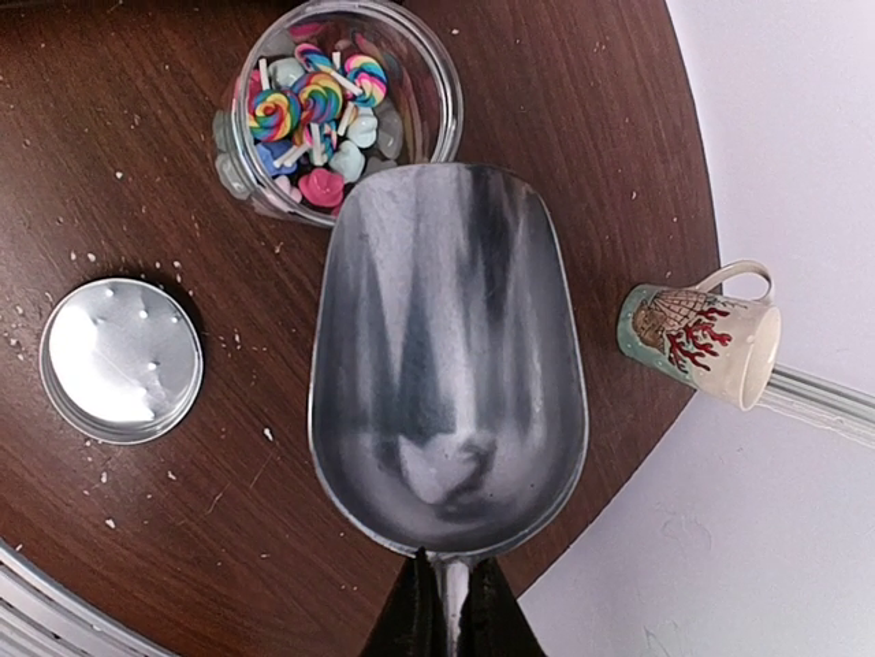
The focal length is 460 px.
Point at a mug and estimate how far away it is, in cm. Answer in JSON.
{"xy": [712, 341], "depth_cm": 33.1}
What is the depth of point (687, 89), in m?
0.414
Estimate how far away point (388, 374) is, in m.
0.107
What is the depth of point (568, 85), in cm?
31.7
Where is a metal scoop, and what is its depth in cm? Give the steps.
Pixel: (447, 400)
Endpoints: (311, 409), (585, 409)
Span in pixels = 585 − 311 = 274 px
Real span ≈ 6.1 cm
Depth = focal length × real span / span in pixels = 460 × 6.1 / 274 = 10.2 cm
